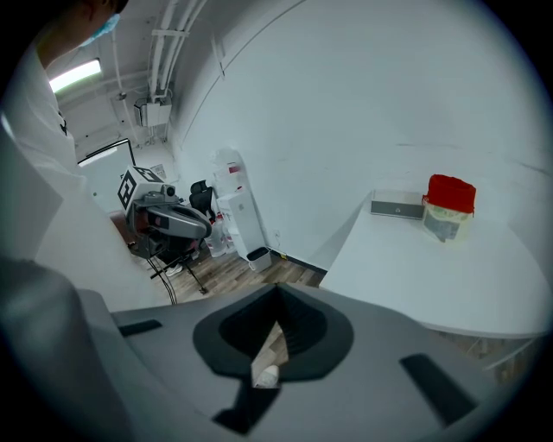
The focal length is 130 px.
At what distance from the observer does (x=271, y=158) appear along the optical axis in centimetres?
94.8

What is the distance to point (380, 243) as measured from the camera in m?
0.357

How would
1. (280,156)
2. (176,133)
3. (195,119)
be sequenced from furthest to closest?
(176,133) > (195,119) > (280,156)

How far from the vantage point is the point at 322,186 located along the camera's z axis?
0.777 meters

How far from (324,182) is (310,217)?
0.943ft

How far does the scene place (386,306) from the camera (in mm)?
194

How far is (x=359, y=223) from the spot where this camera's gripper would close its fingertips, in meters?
0.519

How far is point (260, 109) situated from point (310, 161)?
1.842ft

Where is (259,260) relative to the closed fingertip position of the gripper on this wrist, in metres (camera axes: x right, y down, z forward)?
(-0.170, 0.372, 1.214)

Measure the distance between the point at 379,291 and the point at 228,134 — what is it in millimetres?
1565

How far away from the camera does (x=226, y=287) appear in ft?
4.059

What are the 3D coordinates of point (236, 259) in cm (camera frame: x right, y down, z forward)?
(-52.2, 51.6, 161.0)

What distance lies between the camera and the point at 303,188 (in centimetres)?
88.2

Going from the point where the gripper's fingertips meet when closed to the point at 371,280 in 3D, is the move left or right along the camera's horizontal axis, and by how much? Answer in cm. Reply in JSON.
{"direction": "right", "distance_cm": 24.1}

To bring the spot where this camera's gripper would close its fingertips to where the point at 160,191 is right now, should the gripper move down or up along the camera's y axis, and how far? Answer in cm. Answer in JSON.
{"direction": "up", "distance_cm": 10.5}

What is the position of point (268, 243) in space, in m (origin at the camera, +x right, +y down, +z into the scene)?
(-0.099, 0.280, 1.539)

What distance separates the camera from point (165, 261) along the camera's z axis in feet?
4.346

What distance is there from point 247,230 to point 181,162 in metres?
3.066

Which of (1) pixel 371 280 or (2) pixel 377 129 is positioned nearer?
(1) pixel 371 280

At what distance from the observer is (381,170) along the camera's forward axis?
51.4cm

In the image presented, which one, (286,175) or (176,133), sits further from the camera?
(176,133)

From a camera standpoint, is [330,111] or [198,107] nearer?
[330,111]

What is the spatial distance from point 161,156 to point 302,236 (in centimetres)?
467.4

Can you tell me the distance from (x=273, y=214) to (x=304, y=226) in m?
0.340

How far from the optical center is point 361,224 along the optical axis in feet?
1.567

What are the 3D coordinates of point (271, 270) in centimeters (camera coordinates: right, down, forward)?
(-5.2, 54.6, 133.9)

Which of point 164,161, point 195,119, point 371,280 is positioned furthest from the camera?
point 164,161
